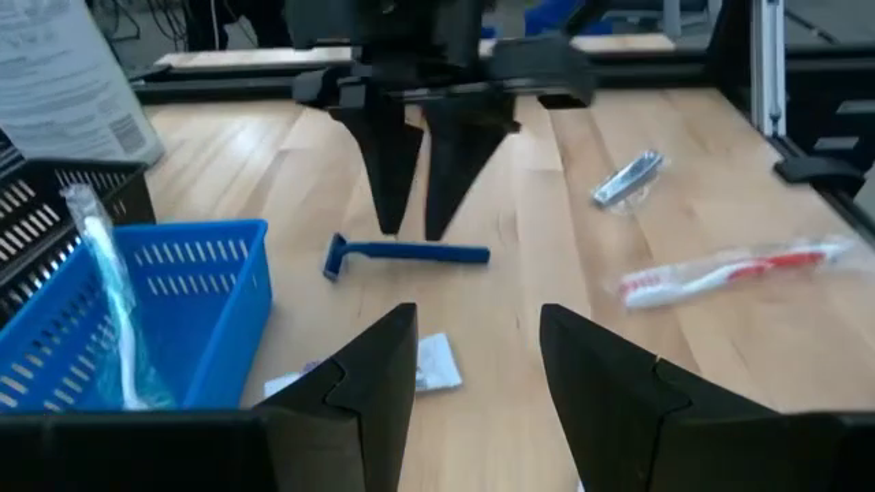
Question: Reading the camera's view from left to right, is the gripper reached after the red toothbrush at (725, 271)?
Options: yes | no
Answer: no

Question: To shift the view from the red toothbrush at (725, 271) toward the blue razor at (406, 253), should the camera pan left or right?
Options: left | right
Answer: left

